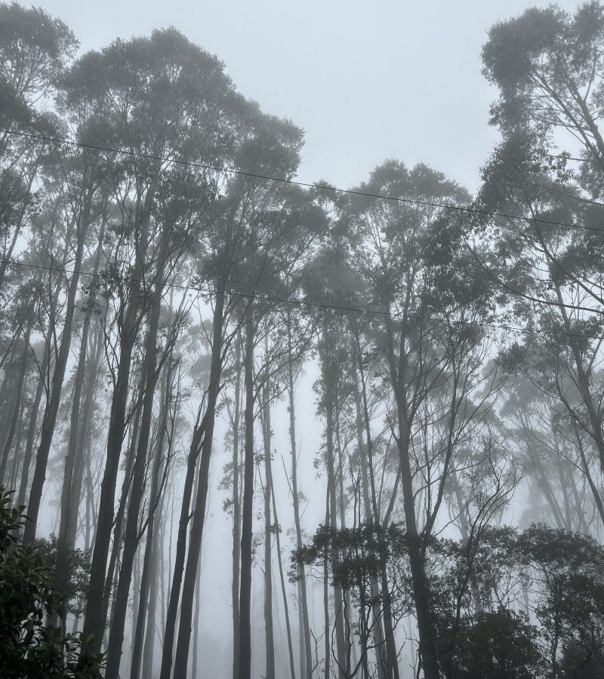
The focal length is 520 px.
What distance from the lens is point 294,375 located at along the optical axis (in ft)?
52.0

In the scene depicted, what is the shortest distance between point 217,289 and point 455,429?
1300 cm

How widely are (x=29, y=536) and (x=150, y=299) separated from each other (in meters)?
4.43

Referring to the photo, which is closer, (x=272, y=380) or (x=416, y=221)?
(x=416, y=221)

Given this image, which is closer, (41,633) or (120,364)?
(41,633)

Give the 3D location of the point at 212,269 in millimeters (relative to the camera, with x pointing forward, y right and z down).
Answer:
(10547, -1822, -1422)

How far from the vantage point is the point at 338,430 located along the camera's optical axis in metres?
15.7

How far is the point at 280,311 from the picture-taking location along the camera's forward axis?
13.0 meters

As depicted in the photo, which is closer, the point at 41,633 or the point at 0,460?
the point at 41,633

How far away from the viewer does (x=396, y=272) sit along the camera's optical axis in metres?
11.9

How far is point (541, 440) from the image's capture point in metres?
20.4

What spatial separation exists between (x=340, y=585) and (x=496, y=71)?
11.6m

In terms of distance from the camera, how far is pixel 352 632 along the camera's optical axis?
2138 centimetres

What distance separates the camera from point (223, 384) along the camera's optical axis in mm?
14281

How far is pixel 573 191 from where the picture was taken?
41.3ft

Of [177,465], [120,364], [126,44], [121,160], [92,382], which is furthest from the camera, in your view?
[177,465]

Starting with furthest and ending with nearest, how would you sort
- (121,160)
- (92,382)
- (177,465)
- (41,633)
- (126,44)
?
(177,465) → (92,382) → (126,44) → (121,160) → (41,633)

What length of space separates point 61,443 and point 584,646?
22316mm

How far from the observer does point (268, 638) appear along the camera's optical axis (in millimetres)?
12023

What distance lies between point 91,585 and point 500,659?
5257mm

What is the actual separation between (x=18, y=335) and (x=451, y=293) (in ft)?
38.4

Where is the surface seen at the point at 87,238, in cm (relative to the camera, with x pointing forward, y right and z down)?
(1570, -651, -306)

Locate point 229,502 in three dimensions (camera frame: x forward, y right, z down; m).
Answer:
(14.91, -2.08, 4.71)
